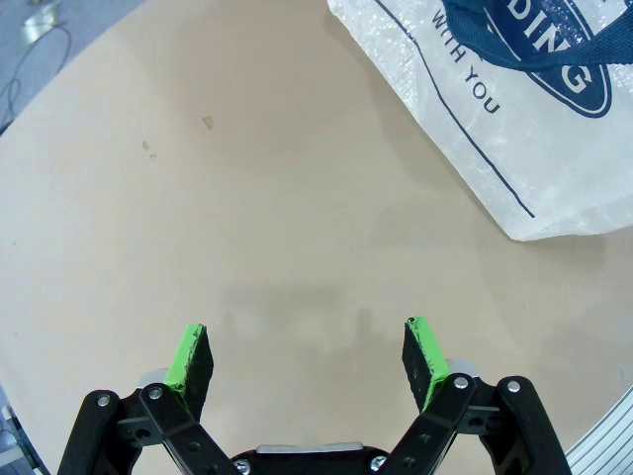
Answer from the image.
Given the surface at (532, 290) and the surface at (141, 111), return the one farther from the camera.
the surface at (141, 111)
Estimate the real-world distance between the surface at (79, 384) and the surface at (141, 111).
roughly 0.259 meters
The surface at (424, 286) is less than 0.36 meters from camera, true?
yes
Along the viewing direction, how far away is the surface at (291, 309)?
roughly 0.255 meters
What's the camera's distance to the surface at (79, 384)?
roughly 0.261 meters
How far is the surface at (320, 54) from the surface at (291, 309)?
roughly 0.211 meters
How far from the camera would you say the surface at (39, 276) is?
roughly 0.274 meters
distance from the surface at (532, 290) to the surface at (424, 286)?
roughly 0.088 meters
